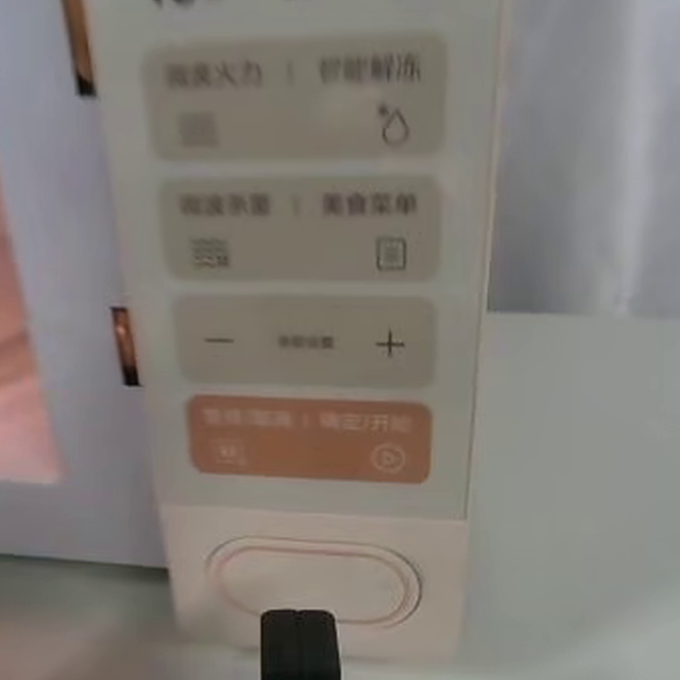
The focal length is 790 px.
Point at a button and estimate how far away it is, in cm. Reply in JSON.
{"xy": [368, 584], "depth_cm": 20.9}
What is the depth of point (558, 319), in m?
0.426
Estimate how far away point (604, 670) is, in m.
0.231
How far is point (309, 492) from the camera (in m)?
0.197
